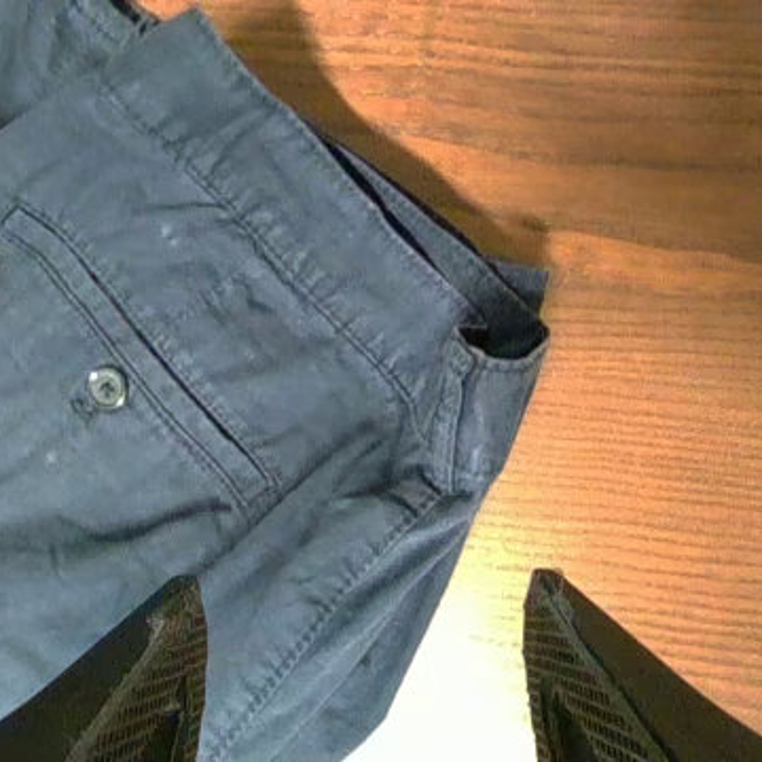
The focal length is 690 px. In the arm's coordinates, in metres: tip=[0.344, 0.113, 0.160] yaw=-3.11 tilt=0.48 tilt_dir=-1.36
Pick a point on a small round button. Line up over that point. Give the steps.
Small round button: at (104, 386)
Spot straight below the gripper: (397, 503)
Offset right in the image ≈ -0.108 m
Offset up in the image ≈ 0.038 m
Image right, in the arm's axes = (cos(yaw), sin(yaw)) = (cos(-3.11), sin(-3.11)) = (-1.000, -0.032)
Image up, in the arm's axes = (-sin(yaw), cos(yaw)) = (0.032, -1.000)
Move = offset right * image right + offset up * image up = -0.108 * (-1.000, -0.032) + 0.038 * (0.032, -1.000) = (0.109, -0.035) m
Goal = tip + move = (0.344, 0.113) + (0.109, -0.035) = (0.453, 0.078) m
Distance to move = sqrt(0.109^2 + (-0.035)^2) = 0.114 m
Lined up already (within 0.02 m)? 0.114 >= 0.02, so no
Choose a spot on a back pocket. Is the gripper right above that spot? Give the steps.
Back pocket: at (147, 363)
Spot straight below the gripper: (397, 503)
Offset right in the image ≈ -0.093 m
Offset up in the image ≈ 0.047 m
Image right, in the arm's axes = (cos(yaw), sin(yaw)) = (cos(-3.11), sin(-3.11)) = (-1.000, -0.032)
Image up, in the arm's axes = (-sin(yaw), cos(yaw)) = (0.032, -1.000)
Move = offset right * image right + offset up * image up = -0.093 * (-1.000, -0.032) + 0.047 * (0.032, -1.000) = (0.095, -0.044) m
Goal = tip + move = (0.344, 0.113) + (0.095, -0.044) = (0.439, 0.069) m
Distance to move = sqrt(0.095^2 + (-0.044)^2) = 0.105 m
Lined up (within 0.02 m)? 0.105 >= 0.02, so no
